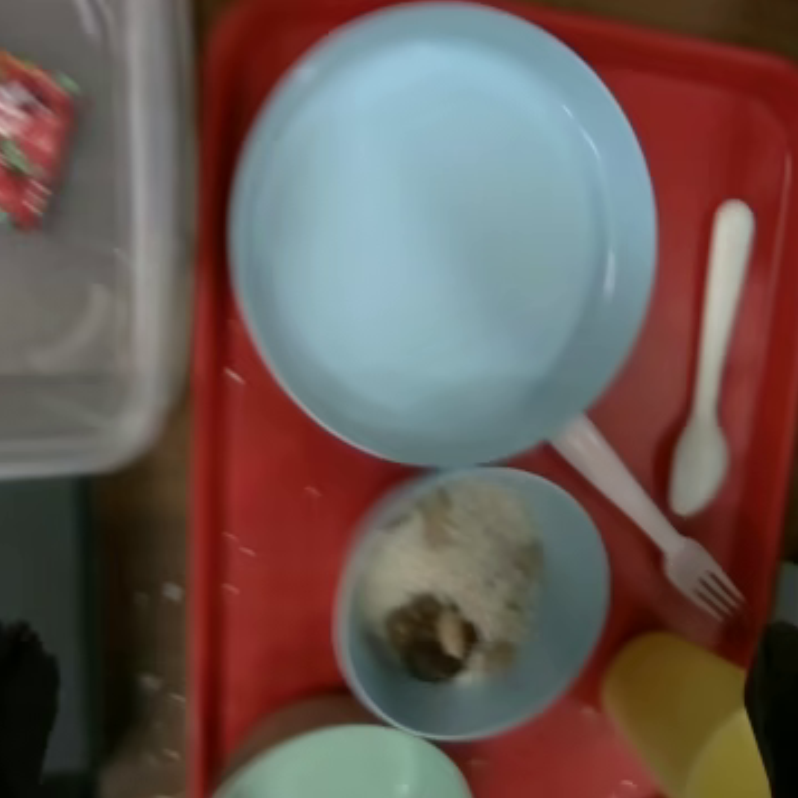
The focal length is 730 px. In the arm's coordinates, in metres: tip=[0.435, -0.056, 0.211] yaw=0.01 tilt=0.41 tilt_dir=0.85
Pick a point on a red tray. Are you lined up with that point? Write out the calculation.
Red tray: at (725, 110)
Spot straight below the gripper: (251, 406)
Offset right in the picture ≈ 0.224 m
Offset up in the picture ≈ 0.136 m
Picture right, in the arm's axes = (cos(yaw), sin(yaw)) = (cos(0.01), sin(0.01)) = (1.000, 0.010)
Picture up, in the arm's axes = (-sin(yaw), cos(yaw)) = (-0.010, 1.000)
Move = offset right × picture right + offset up × picture up = 0.224 × (1.000, 0.010) + 0.136 × (-0.010, 1.000) = (0.223, 0.138) m
Target = tip + move = (0.435, -0.056) + (0.223, 0.138) = (0.658, 0.082) m
Distance to move = √(0.223² + 0.138²) = 0.262 m
Lined up (within 0.02 m)? 0.262 ≥ 0.02, so no
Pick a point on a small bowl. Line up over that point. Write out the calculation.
Small bowl: at (448, 711)
Spot straight below the gripper: (251, 406)
Offset right in the picture ≈ 0.079 m
Offset up in the picture ≈ -0.133 m
Picture right, in the arm's axes = (cos(yaw), sin(yaw)) = (cos(0.01), sin(0.01)) = (1.000, 0.010)
Picture up, in the arm's axes = (-sin(yaw), cos(yaw)) = (-0.010, 1.000)
Move = offset right × picture right + offset up × picture up = 0.079 × (1.000, 0.010) + (-0.133) × (-0.010, 1.000) = (0.080, -0.132) m
Target = tip + move = (0.435, -0.056) + (0.080, -0.132) = (0.515, -0.188) m
Distance to move = √(0.080² + (-0.132)²) = 0.154 m
Lined up before the move (within 0.02 m)? 0.154 ≥ 0.02, so no
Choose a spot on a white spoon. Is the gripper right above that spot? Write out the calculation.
White spoon: at (700, 457)
Spot straight below the gripper: (251, 406)
Offset right in the picture ≈ 0.222 m
Offset up in the picture ≈ -0.032 m
Picture right, in the arm's axes = (cos(yaw), sin(yaw)) = (cos(0.01), sin(0.01)) = (1.000, 0.010)
Picture up, in the arm's axes = (-sin(yaw), cos(yaw)) = (-0.010, 1.000)
Move = offset right × picture right + offset up × picture up = 0.222 × (1.000, 0.010) + (-0.032) × (-0.010, 1.000) = (0.222, -0.030) m
Target = tip + move = (0.435, -0.056) + (0.222, -0.030) = (0.657, -0.086) m
Distance to move = √(0.222² + (-0.030)²) = 0.224 m
Lined up (within 0.02 m)? 0.224 ≥ 0.02, so no
